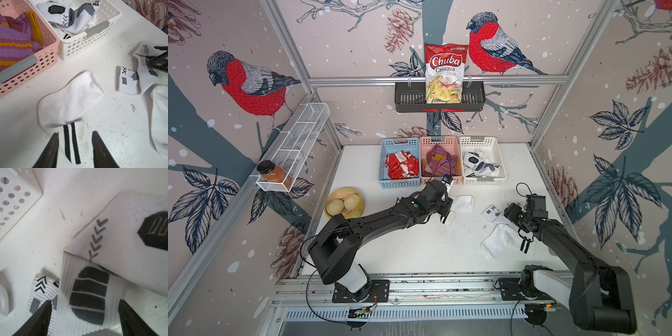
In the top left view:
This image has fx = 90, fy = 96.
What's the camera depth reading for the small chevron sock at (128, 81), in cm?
26.9
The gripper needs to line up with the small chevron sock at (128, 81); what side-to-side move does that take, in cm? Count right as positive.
15.5
